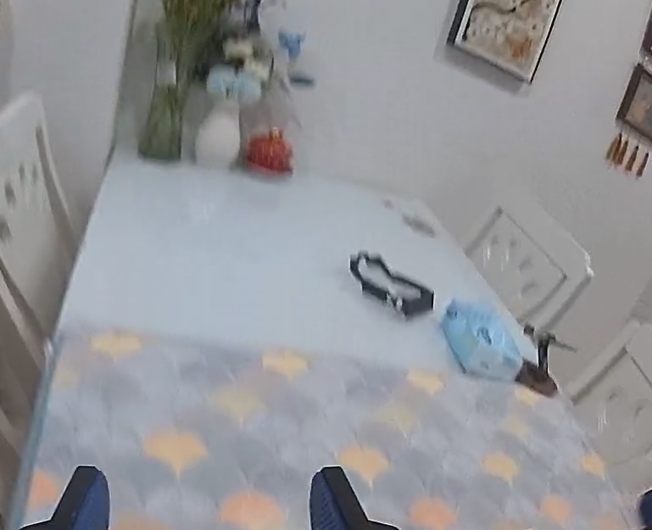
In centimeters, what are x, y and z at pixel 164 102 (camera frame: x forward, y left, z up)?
(100.6, 31.4, 34.4)

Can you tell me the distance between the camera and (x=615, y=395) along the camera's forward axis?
795mm

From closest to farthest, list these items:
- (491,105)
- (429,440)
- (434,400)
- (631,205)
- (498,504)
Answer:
(498,504)
(429,440)
(434,400)
(491,105)
(631,205)

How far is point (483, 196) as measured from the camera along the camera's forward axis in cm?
142.1

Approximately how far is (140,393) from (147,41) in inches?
30.88

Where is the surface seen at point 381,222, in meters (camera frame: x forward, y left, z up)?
(1.143, -0.124, 0.094)

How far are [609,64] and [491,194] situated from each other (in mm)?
578

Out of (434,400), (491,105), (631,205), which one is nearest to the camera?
(434,400)

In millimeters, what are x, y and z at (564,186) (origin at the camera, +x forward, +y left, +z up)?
(1465, -733, 254)

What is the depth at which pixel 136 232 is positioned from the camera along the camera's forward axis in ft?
2.508

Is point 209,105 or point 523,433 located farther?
point 209,105

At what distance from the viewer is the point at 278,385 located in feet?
1.833

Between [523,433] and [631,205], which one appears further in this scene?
[631,205]

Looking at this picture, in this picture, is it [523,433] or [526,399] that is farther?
[526,399]

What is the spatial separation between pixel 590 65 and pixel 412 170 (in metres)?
0.639

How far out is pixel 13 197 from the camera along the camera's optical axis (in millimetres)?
656

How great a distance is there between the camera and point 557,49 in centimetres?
122.9

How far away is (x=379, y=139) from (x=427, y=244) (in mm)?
305

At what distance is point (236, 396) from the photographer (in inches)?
20.60

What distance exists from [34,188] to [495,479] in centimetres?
79.1

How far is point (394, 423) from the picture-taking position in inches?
22.63

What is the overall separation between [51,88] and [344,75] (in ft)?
2.101

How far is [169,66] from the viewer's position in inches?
37.87
